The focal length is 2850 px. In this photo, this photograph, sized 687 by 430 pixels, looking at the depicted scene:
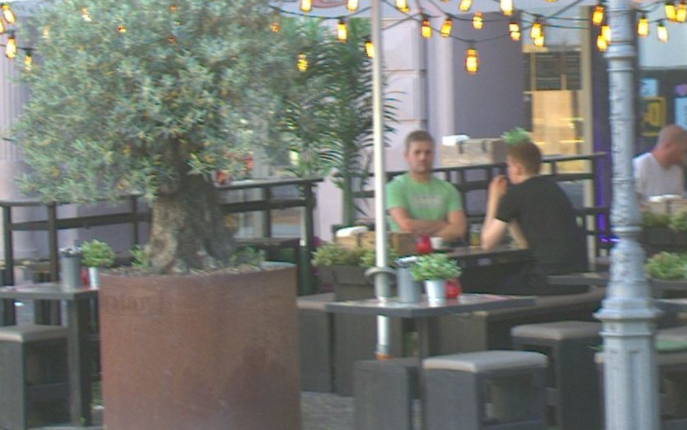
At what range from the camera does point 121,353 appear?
54.6 ft

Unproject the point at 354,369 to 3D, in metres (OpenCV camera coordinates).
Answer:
(0.06, 0.88, 16.38)

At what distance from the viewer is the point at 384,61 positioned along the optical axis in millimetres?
18414

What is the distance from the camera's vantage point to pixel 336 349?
16.4 meters

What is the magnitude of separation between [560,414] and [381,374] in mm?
3539

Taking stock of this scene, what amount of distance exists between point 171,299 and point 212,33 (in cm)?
126

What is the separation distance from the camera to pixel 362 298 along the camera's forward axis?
52.5 ft

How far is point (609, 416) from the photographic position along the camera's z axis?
1412 centimetres

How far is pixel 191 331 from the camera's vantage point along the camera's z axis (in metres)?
13.3

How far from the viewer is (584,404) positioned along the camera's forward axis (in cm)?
1400

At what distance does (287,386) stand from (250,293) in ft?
1.57

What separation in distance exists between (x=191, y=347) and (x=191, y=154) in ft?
2.94

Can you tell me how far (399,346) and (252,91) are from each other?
3.04m

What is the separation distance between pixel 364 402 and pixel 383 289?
65 centimetres

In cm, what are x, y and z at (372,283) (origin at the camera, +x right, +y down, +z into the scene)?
(16, 38, 1594)

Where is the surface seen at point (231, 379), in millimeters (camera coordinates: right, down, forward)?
(-526, 765, 13361)

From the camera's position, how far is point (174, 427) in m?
13.4

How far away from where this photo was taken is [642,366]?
11.7 m
